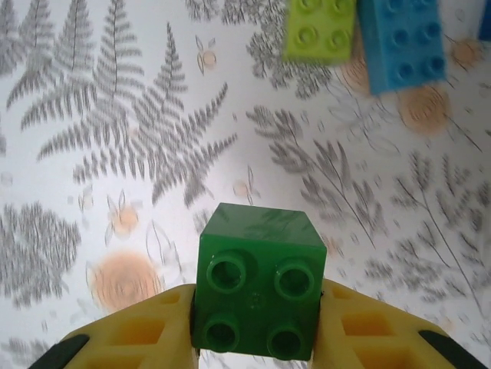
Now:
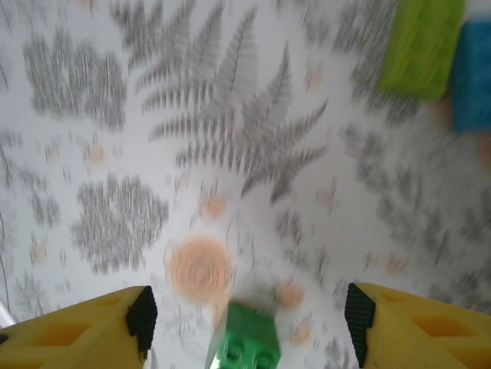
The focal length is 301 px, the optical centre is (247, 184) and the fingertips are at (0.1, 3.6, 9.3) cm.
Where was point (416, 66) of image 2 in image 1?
[311, 32]
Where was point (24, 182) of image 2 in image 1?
out of view
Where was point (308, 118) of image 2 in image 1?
[209, 107]
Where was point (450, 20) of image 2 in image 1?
out of view
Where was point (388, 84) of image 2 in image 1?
[289, 55]
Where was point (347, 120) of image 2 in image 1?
[254, 100]
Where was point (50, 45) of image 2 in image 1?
out of view
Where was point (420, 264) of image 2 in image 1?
[354, 241]
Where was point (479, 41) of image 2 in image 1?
out of view
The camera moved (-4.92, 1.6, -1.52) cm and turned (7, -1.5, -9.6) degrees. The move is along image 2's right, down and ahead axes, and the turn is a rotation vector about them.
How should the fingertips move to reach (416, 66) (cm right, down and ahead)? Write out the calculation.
In image 1: (311, 32)
Lens distortion: small
With the camera's turn undone = (311, 32) rotated by (-7, 1.5, 9.6) degrees = (336, 87)
Parallax in x = 336 - 416 = -80 px
Pixels from centre = 336 - 247 = 89 px
Depth = (focal length * move right - pixels from centre * move ahead) / parallax = (301 * (-4.92) - 89 * (-1.52)) / (-80) = (-1480.92 - (-135.28)) / (-80) = -1345.64 / (-80) = 16.8 cm
Right of the camera: about 9.6 cm
Down from the camera: about -6.7 cm
Offset = (right, down, depth) - fingertips = (9.6, -6.7, 16.8) - (0.1, 3.6, 9.3) = (9.5, -10.3, 7.5) cm
If I closed now, would that point be between the fingertips? no
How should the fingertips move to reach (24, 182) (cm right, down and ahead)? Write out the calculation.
In image 1: out of view, so can't triangulate
Depth: about 18.5 cm
Right of the camera: about -13.9 cm
Down from the camera: about -0.1 cm
Offset = (right, down, depth) - fingertips = (-13.9, -0.1, 18.5) - (0.1, 3.6, 9.3) = (-14.0, -3.7, 9.2) cm
If I closed now, would that point be between the fingertips? no
